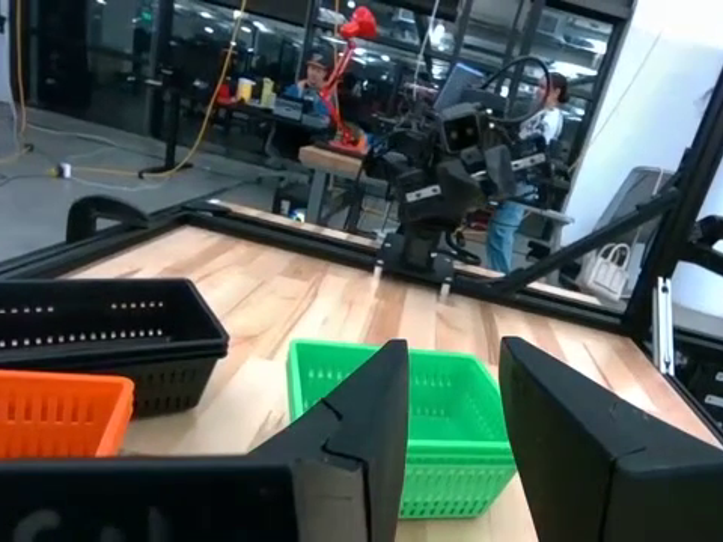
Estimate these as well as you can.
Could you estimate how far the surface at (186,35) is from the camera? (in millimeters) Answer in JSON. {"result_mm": 3790}
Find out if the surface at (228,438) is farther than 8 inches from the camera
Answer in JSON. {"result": true}
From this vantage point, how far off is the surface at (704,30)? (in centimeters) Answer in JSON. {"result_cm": 308.9}
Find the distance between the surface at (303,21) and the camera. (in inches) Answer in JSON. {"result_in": 145.4}
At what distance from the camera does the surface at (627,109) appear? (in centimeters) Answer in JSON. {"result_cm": 337.5}
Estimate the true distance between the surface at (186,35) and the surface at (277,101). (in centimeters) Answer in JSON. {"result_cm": 87.1}
